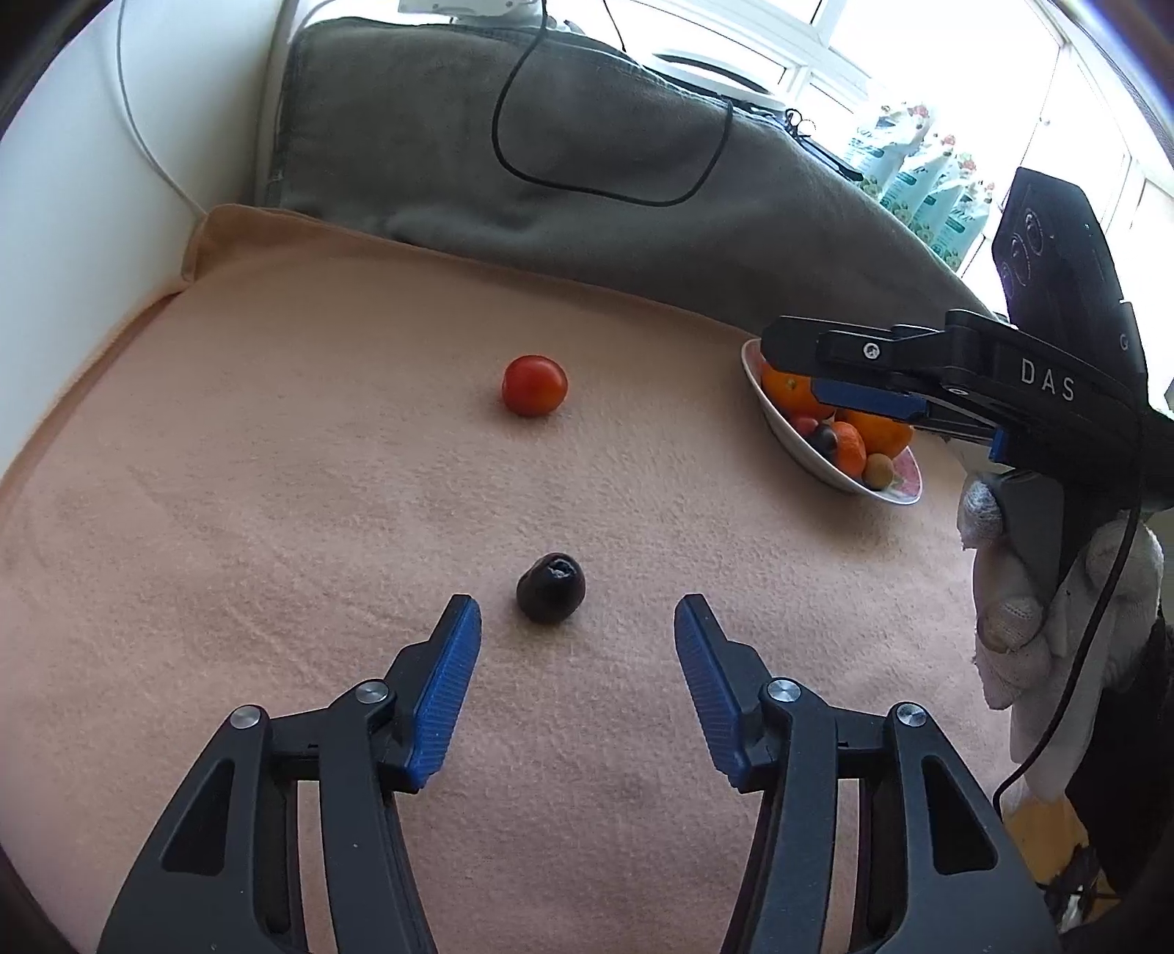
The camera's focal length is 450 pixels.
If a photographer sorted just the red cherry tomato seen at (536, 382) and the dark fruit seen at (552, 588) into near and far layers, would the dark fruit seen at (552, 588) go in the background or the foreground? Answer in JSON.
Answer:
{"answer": "the foreground"}
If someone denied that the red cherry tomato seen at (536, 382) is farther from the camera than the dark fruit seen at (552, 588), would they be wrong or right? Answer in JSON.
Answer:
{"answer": "wrong"}
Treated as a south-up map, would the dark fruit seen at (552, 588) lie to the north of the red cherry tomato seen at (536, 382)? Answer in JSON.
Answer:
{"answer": "yes"}
